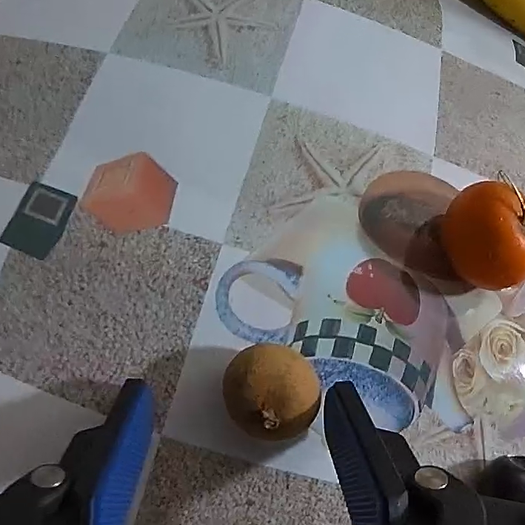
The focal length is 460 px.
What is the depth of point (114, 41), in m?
0.162
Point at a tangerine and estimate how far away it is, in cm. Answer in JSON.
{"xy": [492, 232], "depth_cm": 12.3}
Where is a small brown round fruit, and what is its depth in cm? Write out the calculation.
Position in the image: (269, 385)
Edges: (223, 392), (320, 392)
Apparent size = 320 − 223 = 97 px
Actual size ≈ 2.5 cm
Depth = focal length × actual size ÷ apparent size = 460 × 2.5 ÷ 97 = 11.9 cm
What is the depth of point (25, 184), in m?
0.144
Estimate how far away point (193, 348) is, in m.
0.134
